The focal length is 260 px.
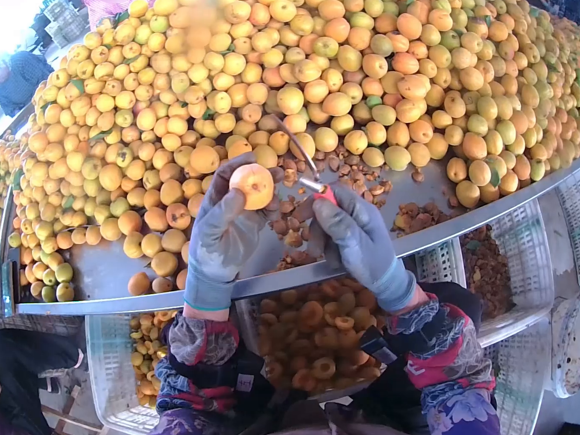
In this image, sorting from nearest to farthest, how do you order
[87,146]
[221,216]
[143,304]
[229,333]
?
[221,216]
[229,333]
[143,304]
[87,146]

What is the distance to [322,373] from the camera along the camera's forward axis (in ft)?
1.538

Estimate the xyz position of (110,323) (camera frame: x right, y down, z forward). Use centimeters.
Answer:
(-54.3, 34.4, 62.4)

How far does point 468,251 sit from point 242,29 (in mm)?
870

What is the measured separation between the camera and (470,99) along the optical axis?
0.378m

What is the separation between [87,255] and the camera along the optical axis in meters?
0.456

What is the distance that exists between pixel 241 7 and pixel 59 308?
2.282 ft

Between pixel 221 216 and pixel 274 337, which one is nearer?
pixel 221 216

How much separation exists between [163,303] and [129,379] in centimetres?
56.6

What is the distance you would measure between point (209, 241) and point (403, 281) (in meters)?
0.201

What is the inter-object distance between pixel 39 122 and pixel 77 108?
0.157 metres

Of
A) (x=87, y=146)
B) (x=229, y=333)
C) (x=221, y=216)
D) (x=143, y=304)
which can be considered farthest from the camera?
(x=87, y=146)

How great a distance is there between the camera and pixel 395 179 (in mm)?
448

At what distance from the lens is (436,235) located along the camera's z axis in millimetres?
350

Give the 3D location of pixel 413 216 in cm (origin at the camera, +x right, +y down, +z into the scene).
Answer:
(20.7, 0.0, 40.1)

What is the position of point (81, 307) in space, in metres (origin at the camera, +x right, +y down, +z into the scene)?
(-0.387, 0.180, 0.357)

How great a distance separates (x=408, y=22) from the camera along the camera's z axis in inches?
13.32

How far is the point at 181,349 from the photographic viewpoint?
259mm

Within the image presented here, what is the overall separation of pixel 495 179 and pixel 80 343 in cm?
138.7

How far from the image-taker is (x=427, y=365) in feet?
0.786

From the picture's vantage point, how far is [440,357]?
237mm

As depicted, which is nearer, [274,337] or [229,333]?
[229,333]
